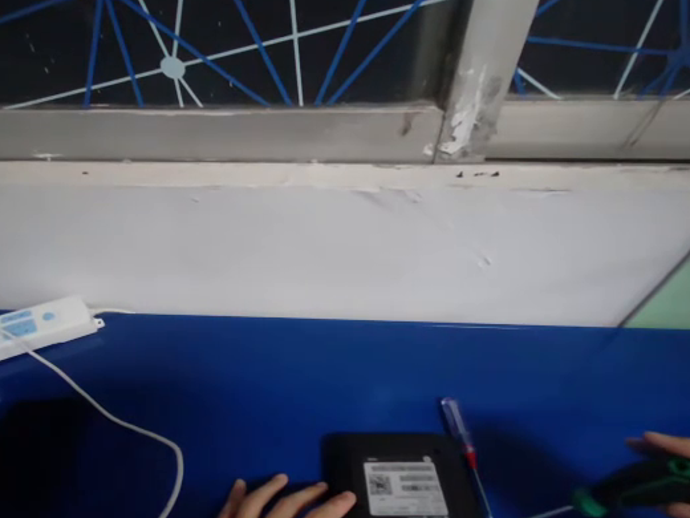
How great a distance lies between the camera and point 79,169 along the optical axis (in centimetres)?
43.3

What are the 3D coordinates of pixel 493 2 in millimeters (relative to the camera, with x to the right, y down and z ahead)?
(115, -268, 368)

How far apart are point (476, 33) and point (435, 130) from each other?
10.2 cm

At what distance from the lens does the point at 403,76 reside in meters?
0.43

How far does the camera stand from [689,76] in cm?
47.1

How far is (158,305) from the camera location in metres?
0.51

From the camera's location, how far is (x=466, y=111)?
43.2 centimetres

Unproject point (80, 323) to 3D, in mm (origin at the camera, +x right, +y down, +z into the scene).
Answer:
(-327, 104, 473)

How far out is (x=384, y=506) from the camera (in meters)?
0.30

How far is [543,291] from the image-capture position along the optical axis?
0.52m

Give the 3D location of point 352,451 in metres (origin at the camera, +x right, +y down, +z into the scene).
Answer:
(0.005, 0.216, 0.341)

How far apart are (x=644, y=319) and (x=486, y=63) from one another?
44.9 cm

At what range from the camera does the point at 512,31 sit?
1.258 feet

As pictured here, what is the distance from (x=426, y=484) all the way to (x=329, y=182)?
35.5 cm

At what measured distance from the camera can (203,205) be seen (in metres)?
0.41
